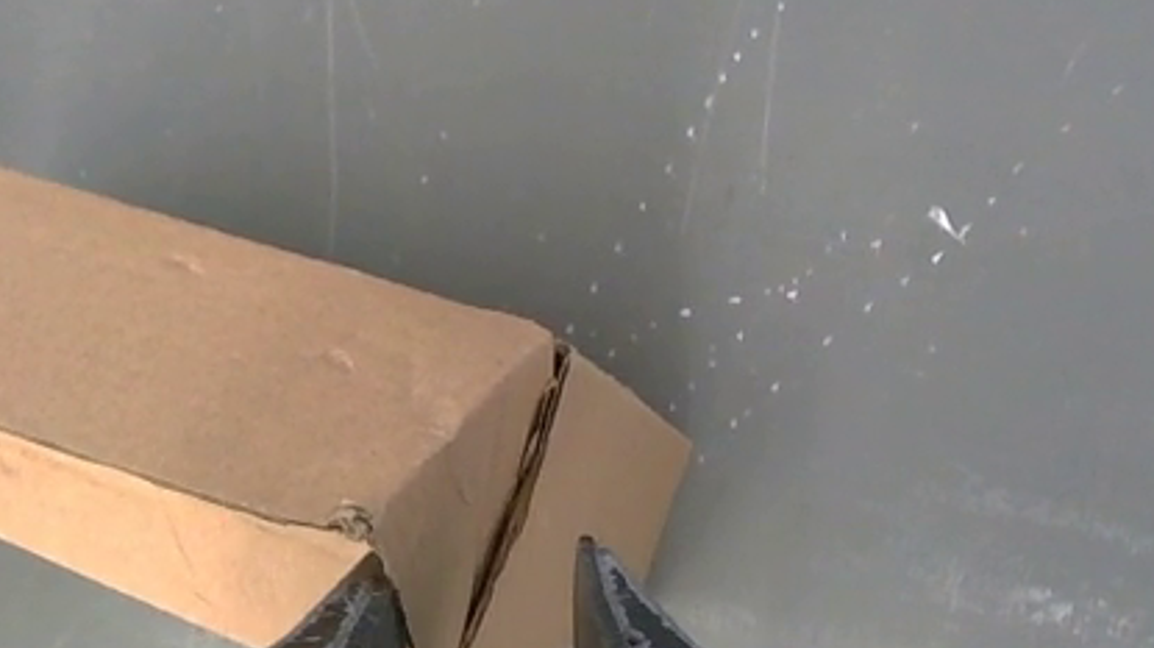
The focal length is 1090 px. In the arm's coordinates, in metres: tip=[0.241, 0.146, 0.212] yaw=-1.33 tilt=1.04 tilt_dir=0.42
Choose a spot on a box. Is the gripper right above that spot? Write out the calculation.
Box: at (204, 418)
Spot straight below the gripper: (675, 573)
Gap right in the image ≈ -0.049 m
Gap up in the image ≈ 0.023 m
Image right, in the arm's axes = (cos(yaw), sin(yaw)) = (cos(-1.33), sin(-1.33)) = (0.238, -0.971)
Image up, in the arm's axes = (-sin(yaw), cos(yaw)) = (0.971, 0.238)
Move = gap right * image right + gap up * image up = -0.049 * (0.238, -0.971) + 0.023 * (0.971, 0.238) = (0.011, 0.053) m
New position = tip + move = (0.241, 0.146) + (0.011, 0.053) = (0.252, 0.199) m
Distance to move = sqrt(0.011^2 + 0.053^2) = 0.054 m
Lined up (within 0.02 m)? 0.054 >= 0.02, so no
